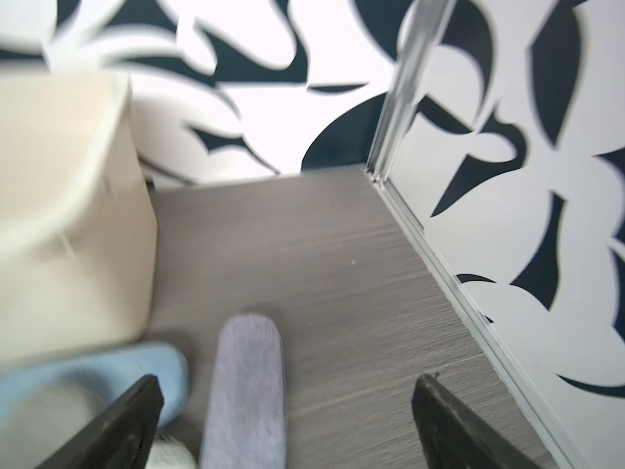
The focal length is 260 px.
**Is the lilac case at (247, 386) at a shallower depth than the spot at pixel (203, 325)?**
Yes

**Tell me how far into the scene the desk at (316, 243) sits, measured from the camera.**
37.3 cm

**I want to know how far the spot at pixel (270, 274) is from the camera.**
32.9 cm

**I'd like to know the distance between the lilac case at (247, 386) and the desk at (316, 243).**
20.0 cm

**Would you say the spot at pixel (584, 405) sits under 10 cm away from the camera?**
No

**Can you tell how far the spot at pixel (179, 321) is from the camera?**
27.9 cm

